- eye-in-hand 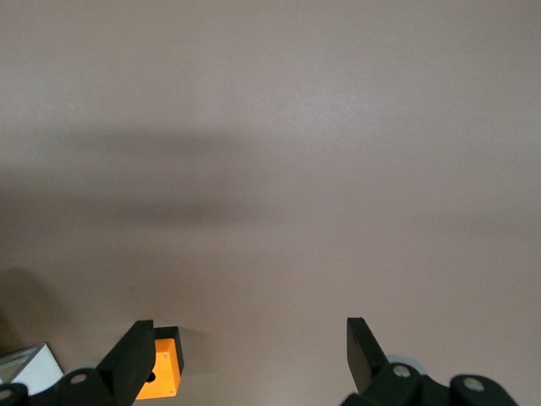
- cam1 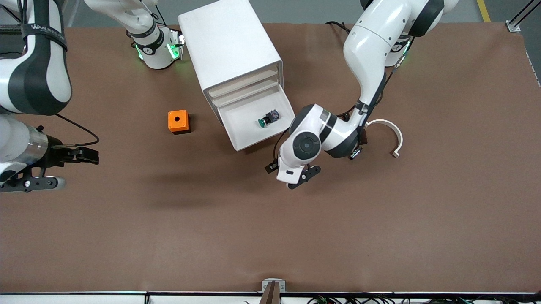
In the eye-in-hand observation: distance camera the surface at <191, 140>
About 18.1 inches.
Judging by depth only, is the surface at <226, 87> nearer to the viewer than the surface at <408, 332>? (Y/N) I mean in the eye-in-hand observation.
Y.
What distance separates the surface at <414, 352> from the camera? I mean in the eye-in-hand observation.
About 22.5 inches.
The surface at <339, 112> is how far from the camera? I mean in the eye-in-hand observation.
About 18.2 inches.
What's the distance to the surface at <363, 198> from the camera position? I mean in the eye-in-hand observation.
About 19.5 inches.
